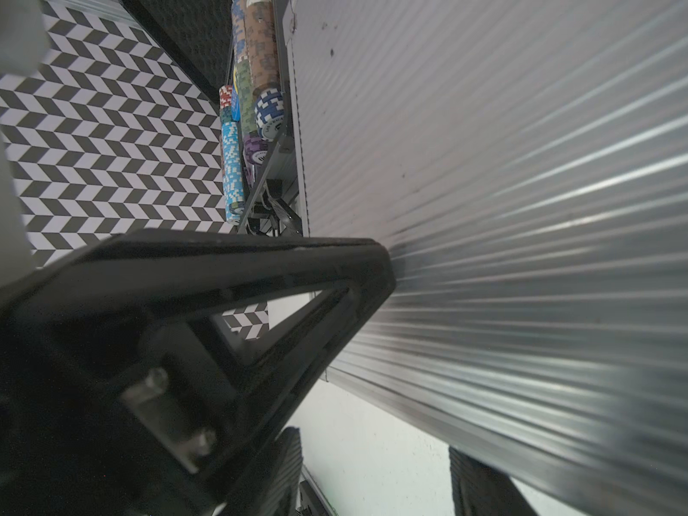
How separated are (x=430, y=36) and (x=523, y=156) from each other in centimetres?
4.8

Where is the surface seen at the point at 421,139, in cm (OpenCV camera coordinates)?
(2.4, -3.4, 9.0)

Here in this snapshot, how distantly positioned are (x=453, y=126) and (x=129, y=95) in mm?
797

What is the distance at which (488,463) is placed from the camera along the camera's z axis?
7.1 centimetres

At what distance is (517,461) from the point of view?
0.068m

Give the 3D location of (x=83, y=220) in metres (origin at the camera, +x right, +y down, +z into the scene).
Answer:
(-0.527, -0.070, 0.593)

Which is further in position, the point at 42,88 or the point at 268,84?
the point at 42,88

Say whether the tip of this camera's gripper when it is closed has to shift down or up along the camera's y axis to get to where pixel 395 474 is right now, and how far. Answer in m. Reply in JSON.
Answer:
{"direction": "down", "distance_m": 0.091}

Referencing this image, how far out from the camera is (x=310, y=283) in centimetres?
8.6

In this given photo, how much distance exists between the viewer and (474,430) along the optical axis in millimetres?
78

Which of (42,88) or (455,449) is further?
(42,88)

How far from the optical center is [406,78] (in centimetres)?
9.5

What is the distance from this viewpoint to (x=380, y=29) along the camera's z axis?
0.107 meters

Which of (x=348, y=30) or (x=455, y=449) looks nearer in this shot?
(x=455, y=449)

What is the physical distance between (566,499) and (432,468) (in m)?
0.131

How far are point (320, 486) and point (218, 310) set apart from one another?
33.4 centimetres

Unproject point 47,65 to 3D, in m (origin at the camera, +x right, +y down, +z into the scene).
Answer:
(-0.570, -0.345, 0.574)

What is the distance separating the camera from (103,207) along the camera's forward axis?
0.609m

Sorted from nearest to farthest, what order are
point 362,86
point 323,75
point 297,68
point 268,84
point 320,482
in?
point 362,86, point 323,75, point 297,68, point 268,84, point 320,482

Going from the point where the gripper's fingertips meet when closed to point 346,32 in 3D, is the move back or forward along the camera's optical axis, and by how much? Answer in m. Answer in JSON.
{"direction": "forward", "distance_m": 0.035}

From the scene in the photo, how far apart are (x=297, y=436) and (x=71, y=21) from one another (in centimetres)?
87.3

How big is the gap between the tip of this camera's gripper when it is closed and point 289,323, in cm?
4.1

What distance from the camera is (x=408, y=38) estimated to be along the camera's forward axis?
95 mm

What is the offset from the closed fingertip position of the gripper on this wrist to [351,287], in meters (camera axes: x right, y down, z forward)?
(-0.004, -0.044, 0.001)

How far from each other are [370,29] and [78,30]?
799 mm

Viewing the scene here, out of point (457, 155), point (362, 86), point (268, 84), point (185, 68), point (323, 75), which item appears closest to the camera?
point (457, 155)

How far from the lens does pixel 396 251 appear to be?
10.4cm
